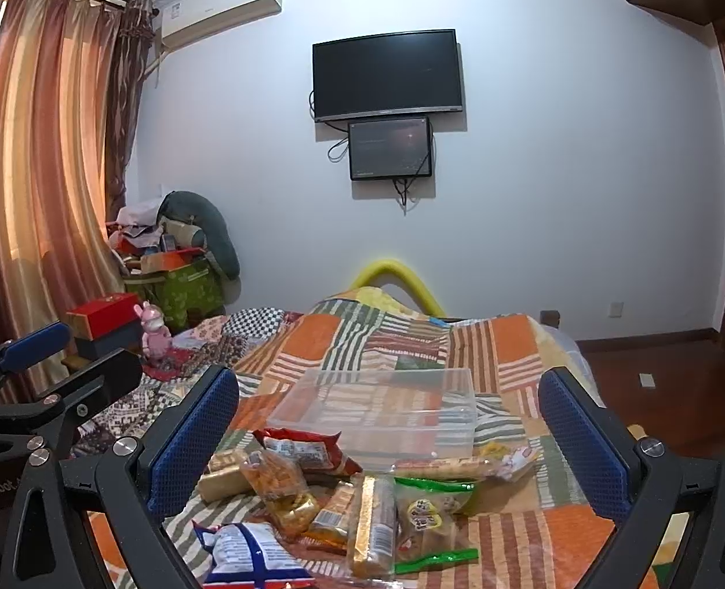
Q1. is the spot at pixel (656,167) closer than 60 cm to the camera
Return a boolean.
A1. False

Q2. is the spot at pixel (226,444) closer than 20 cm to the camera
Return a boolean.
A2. False

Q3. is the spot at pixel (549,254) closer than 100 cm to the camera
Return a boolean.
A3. False

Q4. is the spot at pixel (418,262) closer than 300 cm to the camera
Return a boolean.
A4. True

